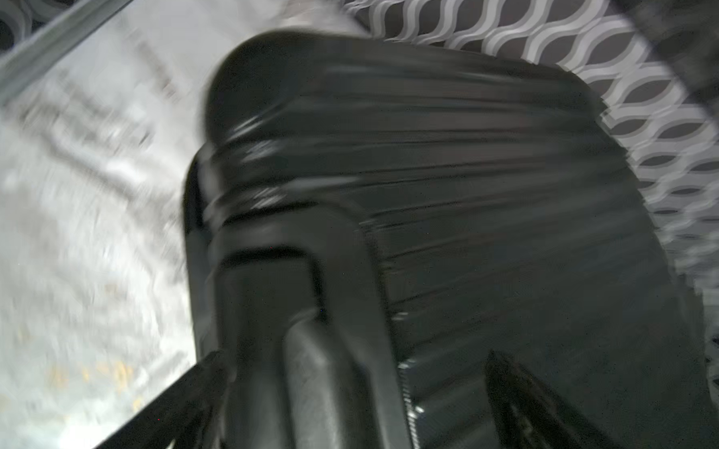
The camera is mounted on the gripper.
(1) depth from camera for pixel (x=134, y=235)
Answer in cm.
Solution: About 26.9 centimetres
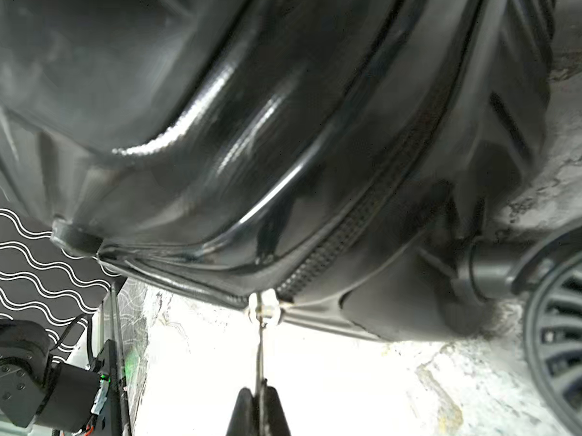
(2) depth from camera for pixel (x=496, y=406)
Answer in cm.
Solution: About 12.8 centimetres
